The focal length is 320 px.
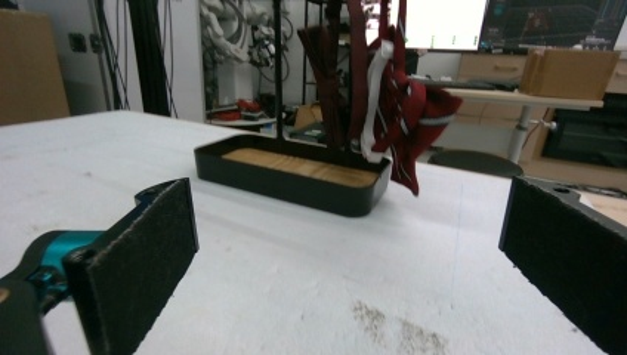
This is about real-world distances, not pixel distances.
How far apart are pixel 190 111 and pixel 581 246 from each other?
2.701 metres

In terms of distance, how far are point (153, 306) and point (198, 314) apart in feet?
0.376

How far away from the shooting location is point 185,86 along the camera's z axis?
2.419 metres

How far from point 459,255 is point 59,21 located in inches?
100.07

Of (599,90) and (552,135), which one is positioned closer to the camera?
(599,90)

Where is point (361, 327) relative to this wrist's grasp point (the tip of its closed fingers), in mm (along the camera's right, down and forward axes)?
(17, 73, 56)

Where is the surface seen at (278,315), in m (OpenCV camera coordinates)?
(-0.019, 0.075, 0.173)

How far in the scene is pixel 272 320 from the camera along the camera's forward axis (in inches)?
6.69

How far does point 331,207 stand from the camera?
0.930 feet

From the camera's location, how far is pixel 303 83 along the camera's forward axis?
3.346 metres

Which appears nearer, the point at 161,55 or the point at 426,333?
the point at 426,333

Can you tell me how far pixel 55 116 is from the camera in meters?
1.717

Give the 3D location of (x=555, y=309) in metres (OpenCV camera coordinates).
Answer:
(0.140, 0.077, 0.184)

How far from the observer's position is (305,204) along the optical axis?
295 millimetres

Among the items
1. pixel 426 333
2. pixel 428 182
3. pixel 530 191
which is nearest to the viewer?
pixel 530 191

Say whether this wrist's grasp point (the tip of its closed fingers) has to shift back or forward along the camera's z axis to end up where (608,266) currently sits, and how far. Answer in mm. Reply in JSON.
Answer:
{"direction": "back", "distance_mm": 49}

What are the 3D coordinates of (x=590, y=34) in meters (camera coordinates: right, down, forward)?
(1.314, -0.674, 1.514)

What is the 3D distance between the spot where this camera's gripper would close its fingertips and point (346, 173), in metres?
0.238

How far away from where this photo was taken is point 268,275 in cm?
20.4

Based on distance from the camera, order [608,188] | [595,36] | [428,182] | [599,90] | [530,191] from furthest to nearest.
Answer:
1. [608,188]
2. [595,36]
3. [599,90]
4. [428,182]
5. [530,191]

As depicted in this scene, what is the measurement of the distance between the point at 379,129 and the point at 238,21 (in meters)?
2.872

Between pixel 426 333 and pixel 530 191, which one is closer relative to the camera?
pixel 530 191

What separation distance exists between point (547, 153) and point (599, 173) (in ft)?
1.122

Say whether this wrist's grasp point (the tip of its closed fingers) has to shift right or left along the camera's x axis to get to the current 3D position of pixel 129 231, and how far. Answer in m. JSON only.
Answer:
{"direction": "left", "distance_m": 0.044}

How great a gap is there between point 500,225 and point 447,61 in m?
2.176

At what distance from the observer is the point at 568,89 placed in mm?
1256

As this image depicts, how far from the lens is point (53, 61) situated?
5.392 ft
